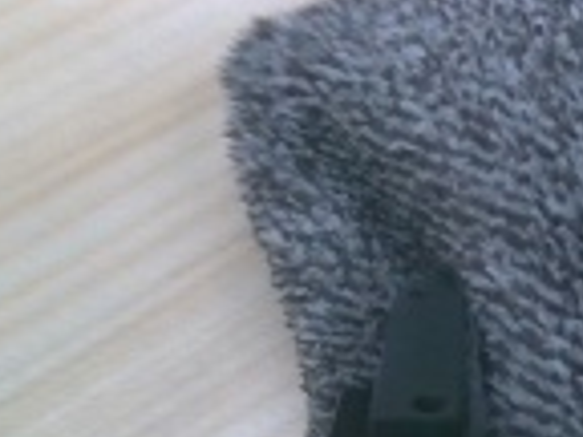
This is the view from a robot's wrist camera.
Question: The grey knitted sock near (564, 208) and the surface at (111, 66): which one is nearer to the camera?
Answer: The grey knitted sock near (564, 208)

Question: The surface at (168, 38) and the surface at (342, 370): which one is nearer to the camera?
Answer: The surface at (342, 370)

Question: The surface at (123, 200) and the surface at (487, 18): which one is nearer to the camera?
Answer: The surface at (487, 18)

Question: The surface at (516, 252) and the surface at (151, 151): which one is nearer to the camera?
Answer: The surface at (516, 252)

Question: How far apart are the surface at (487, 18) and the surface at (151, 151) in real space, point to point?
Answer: 3.1 inches

